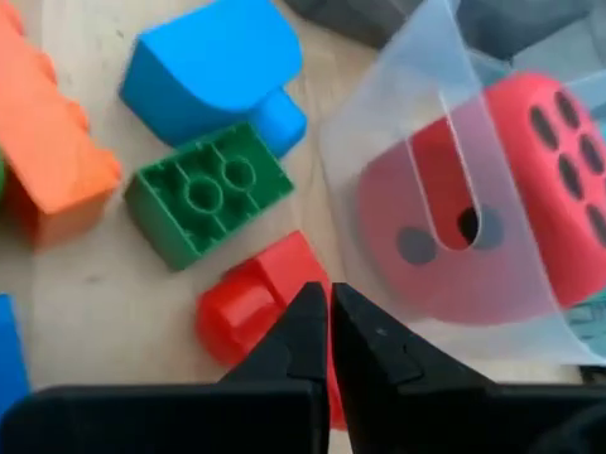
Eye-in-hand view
> Does pixel (x=405, y=27) sit beyond the 8 centimeters mark from the camera? True or false?
true
> Is it more than 23 centimeters from the camera to pixel (x=364, y=153)? True or false?
false
> Next, the distance between pixel (x=364, y=153) and pixel (x=405, y=27). [centimetres] No need to be exact. Tell me briefly.
Just about 5 centimeters.
